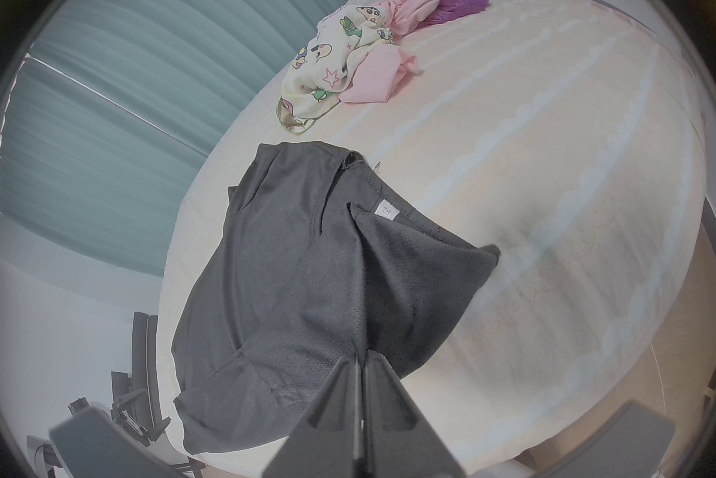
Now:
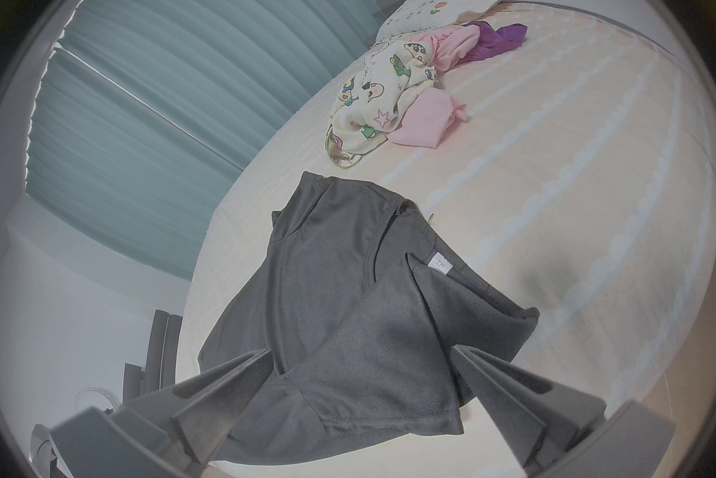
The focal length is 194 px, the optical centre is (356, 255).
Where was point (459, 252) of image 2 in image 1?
[407, 197]
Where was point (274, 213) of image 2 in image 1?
[230, 188]
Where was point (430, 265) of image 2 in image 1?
[375, 212]
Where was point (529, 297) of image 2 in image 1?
[487, 235]
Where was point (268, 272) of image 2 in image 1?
[225, 249]
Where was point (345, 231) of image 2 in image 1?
[294, 194]
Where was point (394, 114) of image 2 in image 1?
[343, 72]
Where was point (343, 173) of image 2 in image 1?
[296, 139]
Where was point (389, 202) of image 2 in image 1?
[335, 157]
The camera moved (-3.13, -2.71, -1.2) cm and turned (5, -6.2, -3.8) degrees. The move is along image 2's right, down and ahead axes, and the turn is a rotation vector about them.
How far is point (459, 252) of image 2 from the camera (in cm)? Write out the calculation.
Match in image 1: (407, 197)
Lens distortion: too large to triangulate
Depth by eye ≈ 15.7 cm
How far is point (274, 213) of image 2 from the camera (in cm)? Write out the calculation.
Match in image 1: (230, 188)
Lens distortion: too large to triangulate
Depth by eye ≈ 35.9 cm
